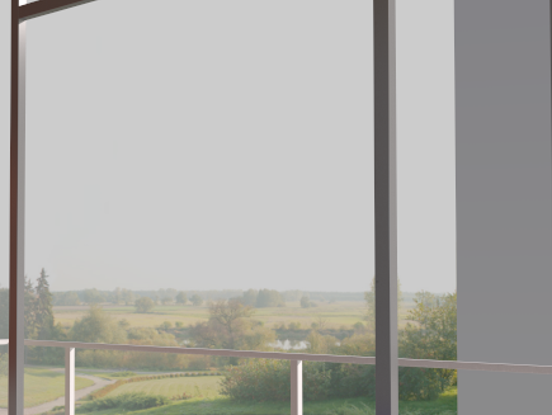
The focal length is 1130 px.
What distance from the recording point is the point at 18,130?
427 cm

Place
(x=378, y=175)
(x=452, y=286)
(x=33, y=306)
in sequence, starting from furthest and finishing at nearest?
1. (x=452, y=286)
2. (x=33, y=306)
3. (x=378, y=175)

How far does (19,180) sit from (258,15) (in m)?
18.8

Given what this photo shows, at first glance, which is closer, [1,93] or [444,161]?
[1,93]

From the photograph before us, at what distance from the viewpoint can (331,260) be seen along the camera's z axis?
22.6 meters

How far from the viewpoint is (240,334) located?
2211 cm

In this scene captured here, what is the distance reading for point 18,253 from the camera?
424 centimetres

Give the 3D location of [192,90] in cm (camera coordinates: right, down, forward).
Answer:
(-166, -231, 2229)

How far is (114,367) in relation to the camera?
21587 mm

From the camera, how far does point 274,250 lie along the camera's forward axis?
22359 millimetres

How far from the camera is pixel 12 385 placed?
4.21m

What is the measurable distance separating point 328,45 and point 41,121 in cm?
592

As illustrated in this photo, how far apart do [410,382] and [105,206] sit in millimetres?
6980

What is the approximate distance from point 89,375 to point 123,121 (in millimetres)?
5007

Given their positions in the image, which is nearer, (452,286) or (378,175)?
(378,175)

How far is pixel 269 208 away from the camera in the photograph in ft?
73.5

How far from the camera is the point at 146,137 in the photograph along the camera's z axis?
22045mm

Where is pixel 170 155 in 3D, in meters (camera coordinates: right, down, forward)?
(-2.07, -1.02, 22.11)

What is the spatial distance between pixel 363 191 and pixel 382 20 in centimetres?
1967

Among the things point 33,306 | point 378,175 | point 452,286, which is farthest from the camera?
point 452,286

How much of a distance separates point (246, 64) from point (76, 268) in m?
5.27

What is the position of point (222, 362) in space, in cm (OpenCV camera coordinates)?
(-104, 304, 2200)

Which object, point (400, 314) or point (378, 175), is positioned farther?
point (400, 314)
